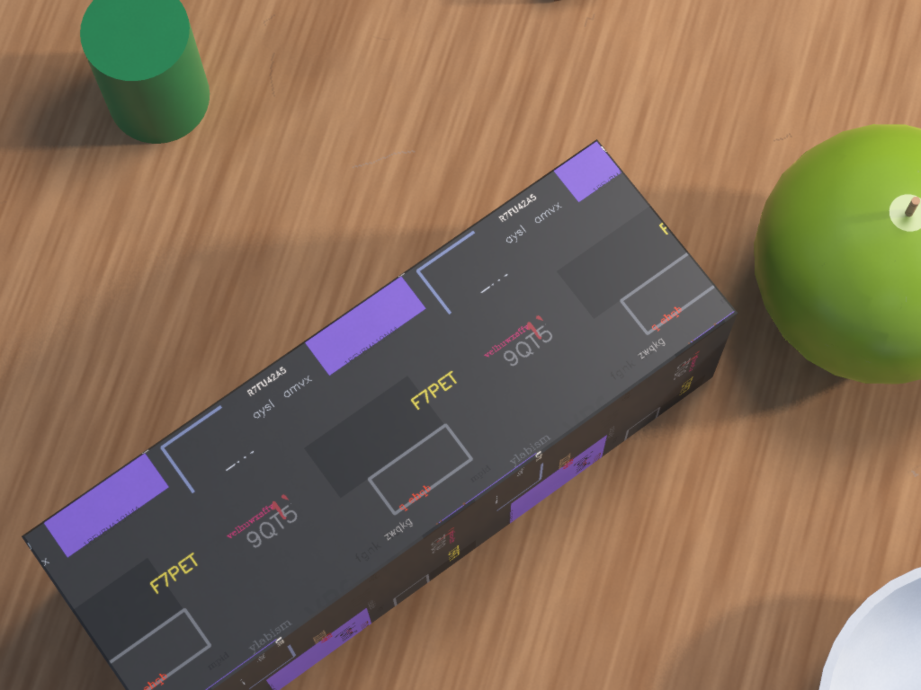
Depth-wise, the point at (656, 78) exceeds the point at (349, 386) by 10 centimetres.
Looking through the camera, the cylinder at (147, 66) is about 66 centimetres away.
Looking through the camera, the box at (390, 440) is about 60 centimetres away.
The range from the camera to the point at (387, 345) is 61 centimetres.
